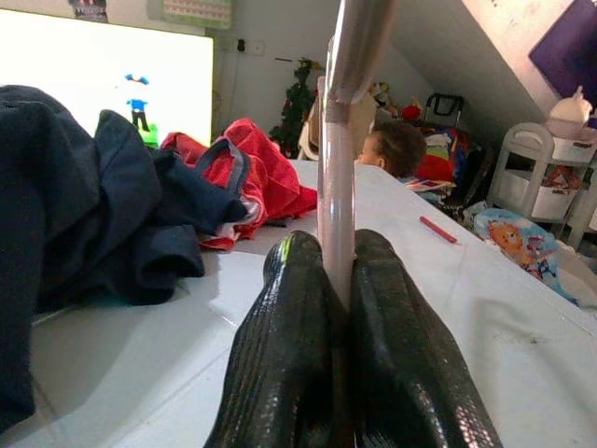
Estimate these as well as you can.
* **3D dist the point at (272, 165) to the small red stick at pixel (438, 231):** 0.22 m
* **estimated 3D distance, the point at (547, 320) to the point at (373, 151):** 0.80 m
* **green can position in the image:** No green can visible
